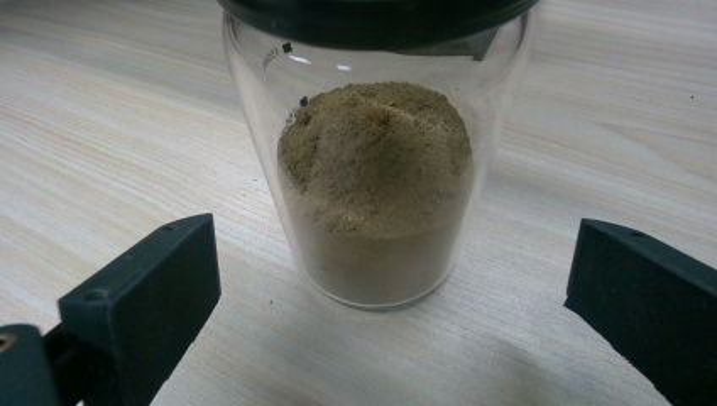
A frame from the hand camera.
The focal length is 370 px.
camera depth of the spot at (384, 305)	14.1 centimetres
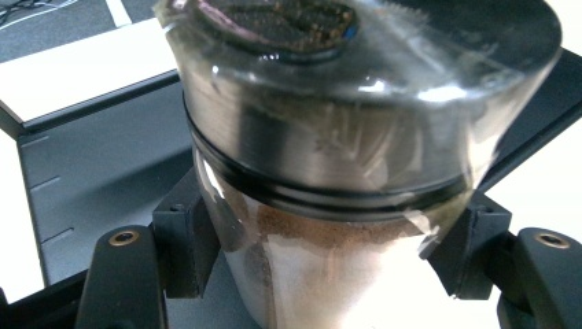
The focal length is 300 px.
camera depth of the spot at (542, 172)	24.2 centimetres
